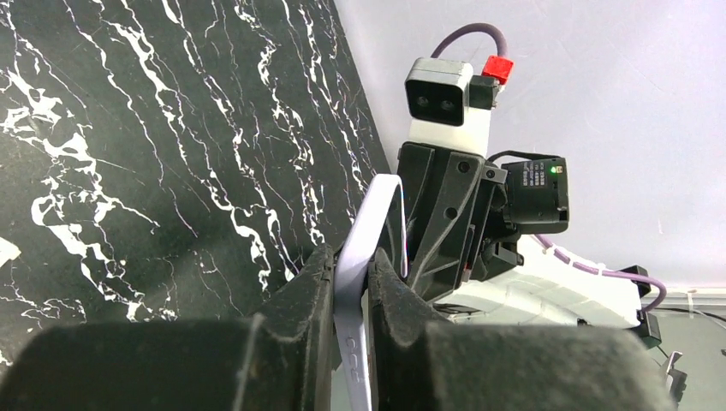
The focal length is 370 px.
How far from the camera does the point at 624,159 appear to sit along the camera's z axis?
583mm

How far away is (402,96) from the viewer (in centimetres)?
69.4

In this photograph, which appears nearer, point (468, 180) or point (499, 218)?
point (468, 180)

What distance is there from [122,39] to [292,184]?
23.6cm

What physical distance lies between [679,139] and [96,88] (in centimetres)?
73.1

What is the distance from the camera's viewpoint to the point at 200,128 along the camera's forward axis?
37.9 cm

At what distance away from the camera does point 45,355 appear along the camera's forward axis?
0.033m

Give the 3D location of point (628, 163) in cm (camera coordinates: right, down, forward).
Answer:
(43.4, -7.2, 58.3)

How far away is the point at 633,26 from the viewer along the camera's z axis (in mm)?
504

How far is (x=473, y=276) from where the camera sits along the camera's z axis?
37.9 cm

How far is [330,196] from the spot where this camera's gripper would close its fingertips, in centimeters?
41.1

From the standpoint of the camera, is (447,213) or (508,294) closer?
(447,213)

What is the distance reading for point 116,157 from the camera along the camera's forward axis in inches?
12.07

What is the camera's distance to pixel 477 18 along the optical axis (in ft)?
1.908

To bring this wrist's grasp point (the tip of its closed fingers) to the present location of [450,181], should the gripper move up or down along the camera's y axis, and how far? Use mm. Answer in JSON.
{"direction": "up", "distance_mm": 36}

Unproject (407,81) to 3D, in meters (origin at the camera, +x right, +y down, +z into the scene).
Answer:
(0.035, -0.086, 0.250)

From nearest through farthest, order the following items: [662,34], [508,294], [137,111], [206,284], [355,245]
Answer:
[355,245] → [137,111] → [206,284] → [508,294] → [662,34]

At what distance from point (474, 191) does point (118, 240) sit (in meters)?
0.281

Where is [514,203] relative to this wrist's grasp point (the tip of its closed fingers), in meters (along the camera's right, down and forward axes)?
(0.139, -0.023, 0.169)

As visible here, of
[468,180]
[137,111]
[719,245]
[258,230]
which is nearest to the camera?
[468,180]

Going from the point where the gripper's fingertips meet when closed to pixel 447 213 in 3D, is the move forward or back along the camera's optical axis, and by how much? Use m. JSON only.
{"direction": "forward", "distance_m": 0.098}

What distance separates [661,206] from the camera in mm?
593

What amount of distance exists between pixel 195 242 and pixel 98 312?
0.326 ft

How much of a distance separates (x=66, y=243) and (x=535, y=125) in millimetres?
641

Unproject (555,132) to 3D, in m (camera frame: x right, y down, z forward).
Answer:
(0.329, -0.127, 0.608)

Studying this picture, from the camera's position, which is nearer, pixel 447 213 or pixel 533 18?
pixel 447 213
